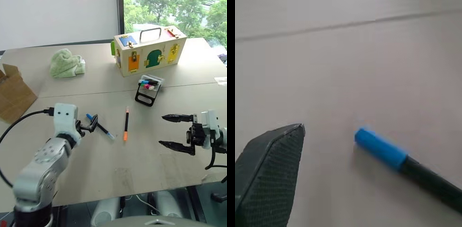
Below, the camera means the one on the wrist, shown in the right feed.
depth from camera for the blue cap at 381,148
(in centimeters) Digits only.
16.1
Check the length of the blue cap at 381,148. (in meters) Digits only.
0.035
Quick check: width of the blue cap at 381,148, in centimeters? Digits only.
1.2
